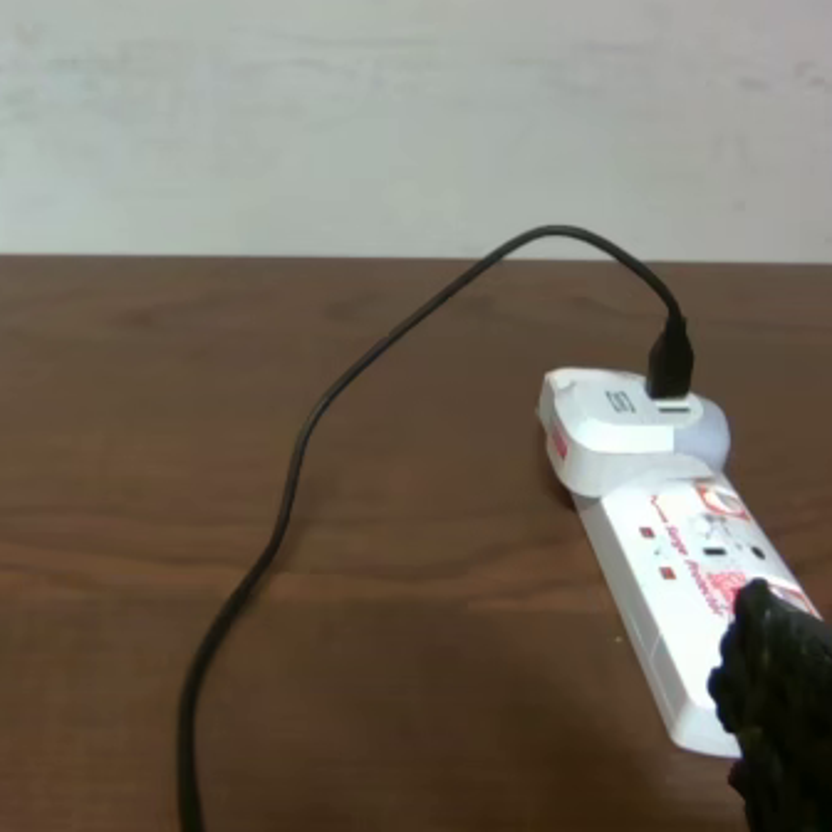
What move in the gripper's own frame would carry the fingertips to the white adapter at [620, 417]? Right 12 cm, down 7 cm and forward 21 cm
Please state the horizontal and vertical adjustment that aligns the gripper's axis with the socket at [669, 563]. Right 13 cm and down 11 cm
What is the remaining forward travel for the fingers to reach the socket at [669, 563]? ~16 cm
